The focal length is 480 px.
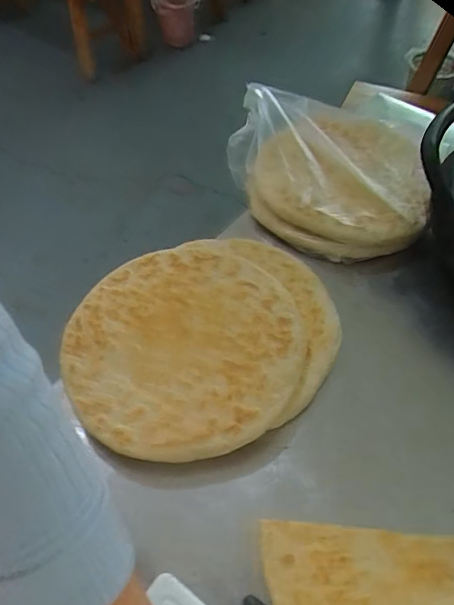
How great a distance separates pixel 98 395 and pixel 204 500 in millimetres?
147

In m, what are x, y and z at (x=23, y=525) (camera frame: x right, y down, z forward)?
(-0.106, 0.116, 0.251)

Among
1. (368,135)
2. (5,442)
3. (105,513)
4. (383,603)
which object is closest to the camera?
(5,442)

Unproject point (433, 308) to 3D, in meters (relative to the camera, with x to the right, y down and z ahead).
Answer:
(0.235, 0.007, 0.548)

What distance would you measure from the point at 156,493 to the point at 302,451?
15.1 centimetres

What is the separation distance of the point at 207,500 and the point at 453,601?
22.2 centimetres

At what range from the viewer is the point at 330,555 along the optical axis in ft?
1.348

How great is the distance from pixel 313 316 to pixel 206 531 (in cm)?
24.7

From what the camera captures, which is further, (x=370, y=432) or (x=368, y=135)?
(x=368, y=135)

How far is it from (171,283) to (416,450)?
1.023ft

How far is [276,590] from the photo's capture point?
0.396m

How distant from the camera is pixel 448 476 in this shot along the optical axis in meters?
0.454

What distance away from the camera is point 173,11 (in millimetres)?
1926

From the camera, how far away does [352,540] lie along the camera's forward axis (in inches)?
16.44

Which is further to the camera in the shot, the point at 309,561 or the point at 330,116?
the point at 330,116

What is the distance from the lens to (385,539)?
41.7cm

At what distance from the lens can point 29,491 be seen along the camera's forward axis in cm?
24.6

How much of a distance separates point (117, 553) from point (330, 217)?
435 mm

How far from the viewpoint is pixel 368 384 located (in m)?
0.515

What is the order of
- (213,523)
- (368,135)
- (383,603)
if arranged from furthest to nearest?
1. (368,135)
2. (213,523)
3. (383,603)

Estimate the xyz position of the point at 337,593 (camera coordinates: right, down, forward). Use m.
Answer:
(0.090, 0.236, 0.391)

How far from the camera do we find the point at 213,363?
19.62 inches

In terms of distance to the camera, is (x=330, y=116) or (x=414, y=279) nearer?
(x=414, y=279)
